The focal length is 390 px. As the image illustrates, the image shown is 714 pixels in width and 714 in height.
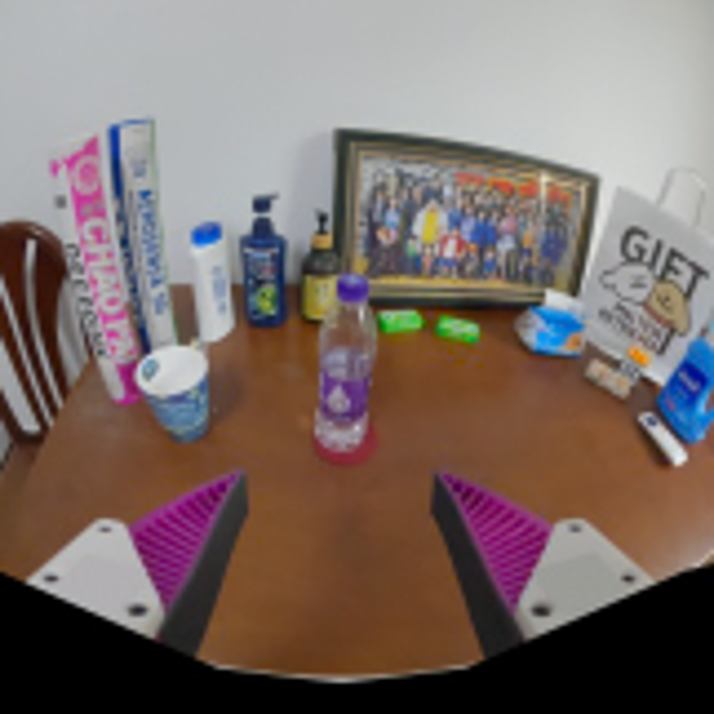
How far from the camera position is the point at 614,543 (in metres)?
0.385

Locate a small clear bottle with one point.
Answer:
(343, 388)

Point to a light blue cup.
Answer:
[175,392]

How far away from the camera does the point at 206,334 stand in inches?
25.20

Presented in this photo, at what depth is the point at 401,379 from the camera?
62.3 centimetres

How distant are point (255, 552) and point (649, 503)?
563mm

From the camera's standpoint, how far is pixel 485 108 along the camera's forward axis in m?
0.645

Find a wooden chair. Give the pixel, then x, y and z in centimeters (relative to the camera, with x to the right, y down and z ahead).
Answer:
(15, 308), at (-74.4, -9.0, 58.6)

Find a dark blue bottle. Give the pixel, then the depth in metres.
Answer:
(263, 263), 0.615 metres

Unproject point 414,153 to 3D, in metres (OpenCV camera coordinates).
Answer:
(0.111, -0.377, 0.646)

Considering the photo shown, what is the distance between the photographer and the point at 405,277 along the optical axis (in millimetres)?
771

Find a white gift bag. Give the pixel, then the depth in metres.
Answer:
(663, 272), 0.573 metres

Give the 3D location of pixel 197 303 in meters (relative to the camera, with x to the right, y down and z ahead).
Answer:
(-0.267, -0.087, 0.607)

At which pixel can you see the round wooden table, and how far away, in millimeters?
(334, 547), 390 millimeters

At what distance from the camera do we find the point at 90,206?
338mm

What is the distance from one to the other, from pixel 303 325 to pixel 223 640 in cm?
54.8

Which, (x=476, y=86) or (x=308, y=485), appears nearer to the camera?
(x=308, y=485)

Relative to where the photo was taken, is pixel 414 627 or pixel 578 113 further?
pixel 578 113

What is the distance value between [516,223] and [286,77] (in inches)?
21.79

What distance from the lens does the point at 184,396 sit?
0.412m

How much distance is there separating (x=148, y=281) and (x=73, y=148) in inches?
9.27

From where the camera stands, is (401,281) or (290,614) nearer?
(290,614)

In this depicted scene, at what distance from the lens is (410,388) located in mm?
607
